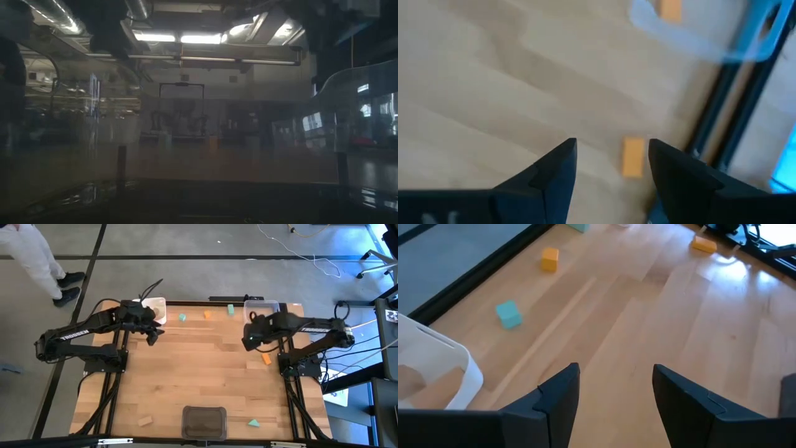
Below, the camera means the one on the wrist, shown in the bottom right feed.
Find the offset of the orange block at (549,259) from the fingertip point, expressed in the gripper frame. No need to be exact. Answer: It needs 11 cm left, 7 cm up and 32 cm forward.
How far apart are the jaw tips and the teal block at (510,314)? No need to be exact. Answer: About 26 cm from the teal block at (510,314).
